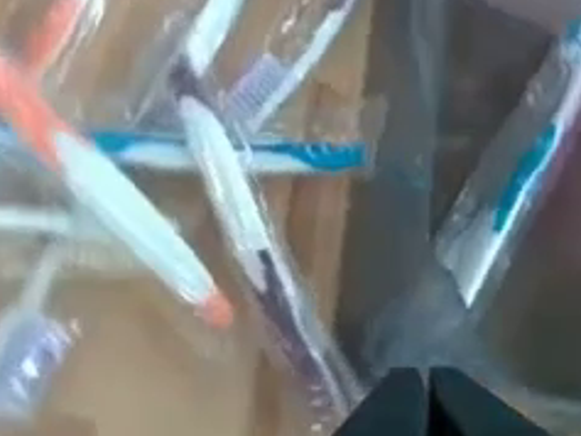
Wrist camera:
Relative to the camera, the surface at (248, 79) sits at a depth of 273 mm.
In the depth comparison of the surface at (99, 209) and the surface at (489, 219), the closer one is the surface at (99, 209).
Seen from the camera, of the surface at (516, 229) and the surface at (82, 160) the further one is the surface at (516, 229).
